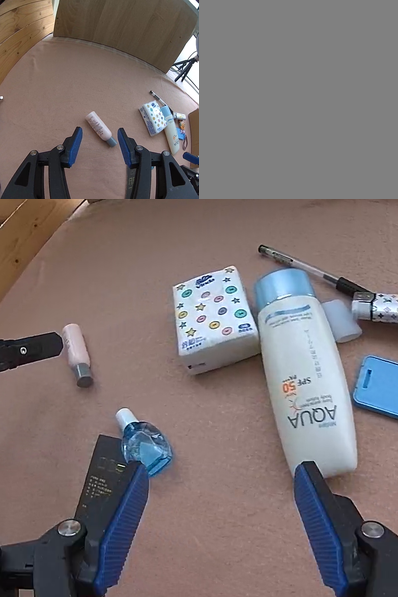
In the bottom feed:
The width of the tissue pack located at (214, 317) is 2.1 inches.
As far as I can tell, the tissue pack located at (214, 317) is 8.2 inches from the camera.
